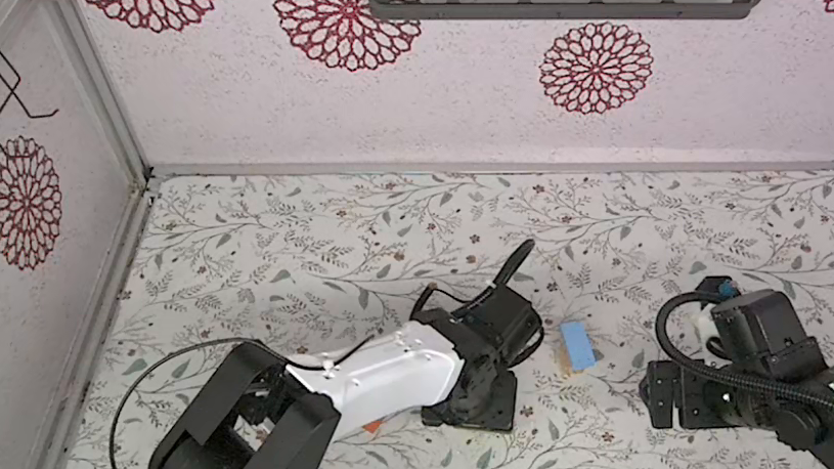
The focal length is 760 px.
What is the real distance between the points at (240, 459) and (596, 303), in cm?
65.8
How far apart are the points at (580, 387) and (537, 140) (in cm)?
44.3
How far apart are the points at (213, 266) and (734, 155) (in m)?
0.854
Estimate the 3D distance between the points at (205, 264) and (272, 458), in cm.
67.6
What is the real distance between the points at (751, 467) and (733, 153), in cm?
55.8
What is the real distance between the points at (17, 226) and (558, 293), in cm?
71.4
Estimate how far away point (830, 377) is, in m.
0.583
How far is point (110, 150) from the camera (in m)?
1.206
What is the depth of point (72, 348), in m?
1.087
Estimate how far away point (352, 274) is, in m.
1.107
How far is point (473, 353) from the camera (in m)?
0.676
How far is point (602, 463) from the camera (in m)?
0.924
